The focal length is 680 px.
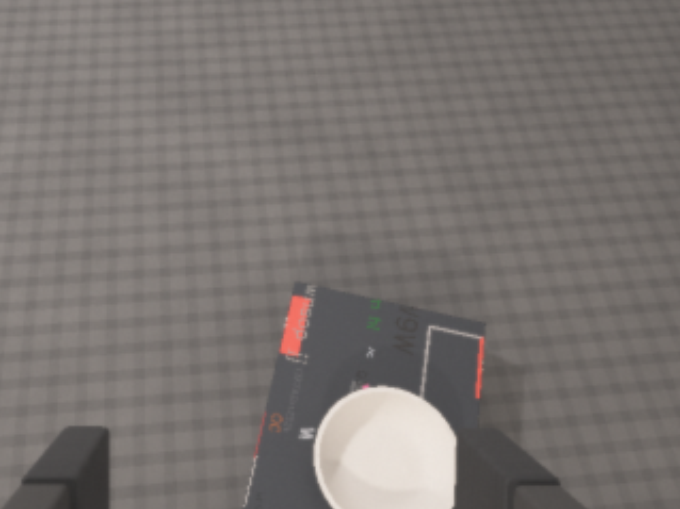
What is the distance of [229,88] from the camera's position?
1.991 feet

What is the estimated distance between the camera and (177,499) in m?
0.433

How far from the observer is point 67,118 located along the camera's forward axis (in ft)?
1.863

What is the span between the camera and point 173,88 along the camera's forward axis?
1.965ft

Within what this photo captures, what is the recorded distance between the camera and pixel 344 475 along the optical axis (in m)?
0.414

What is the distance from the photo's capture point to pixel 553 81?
0.658 m

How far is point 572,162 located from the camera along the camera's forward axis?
613 mm

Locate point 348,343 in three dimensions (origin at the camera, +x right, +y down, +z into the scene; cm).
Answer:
(0.4, 6.0, 46.1)

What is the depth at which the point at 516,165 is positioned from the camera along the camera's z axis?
60.4 cm

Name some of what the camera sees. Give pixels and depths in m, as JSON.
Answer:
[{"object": "bowl", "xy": [386, 463], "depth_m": 0.422}, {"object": "box", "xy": [290, 501], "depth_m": 0.406}]
